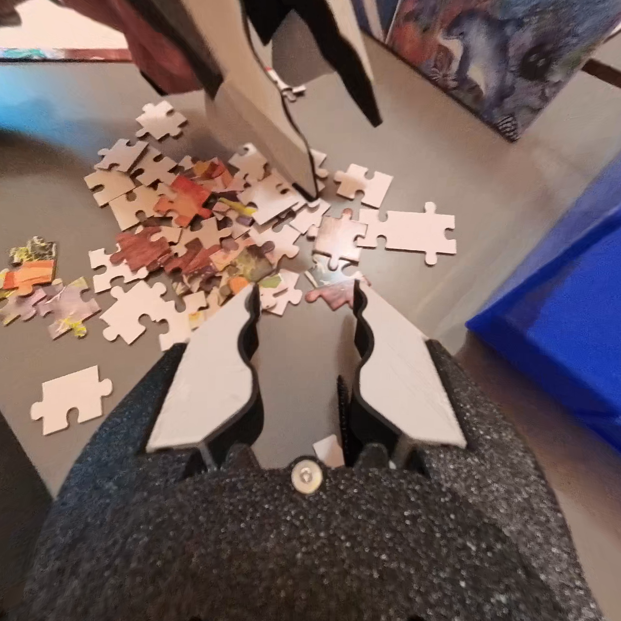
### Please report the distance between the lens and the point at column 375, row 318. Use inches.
approx. 4.1 inches

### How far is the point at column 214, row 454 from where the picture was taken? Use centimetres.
approx. 6.5 centimetres

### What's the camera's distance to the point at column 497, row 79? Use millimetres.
approx. 196 millimetres

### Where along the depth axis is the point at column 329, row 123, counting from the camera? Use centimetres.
approx. 22.1 centimetres

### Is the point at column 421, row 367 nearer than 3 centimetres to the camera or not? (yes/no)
no

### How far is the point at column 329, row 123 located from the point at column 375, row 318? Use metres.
approx. 0.200 metres

